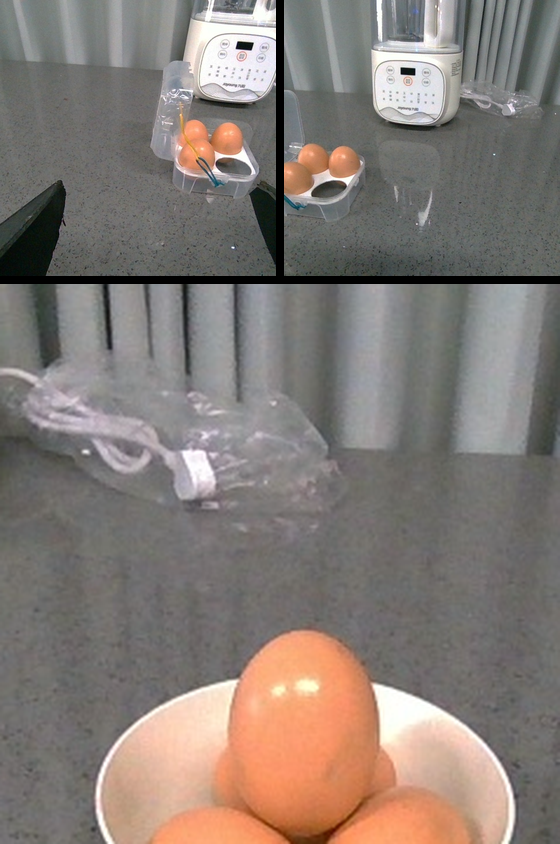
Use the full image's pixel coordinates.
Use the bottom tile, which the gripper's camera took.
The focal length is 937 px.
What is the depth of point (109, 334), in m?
0.680
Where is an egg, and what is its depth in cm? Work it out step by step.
Location: (301, 727)
Opposite edges: (303, 632), (303, 836)
Size in the image = 836 - 632 = 204 px
Physical size ≈ 5.7 cm
Depth = focal length · physical size / size in the image = 937 · 5.7 / 204 = 26.2 cm
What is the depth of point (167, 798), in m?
0.297
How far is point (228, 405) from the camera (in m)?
0.616
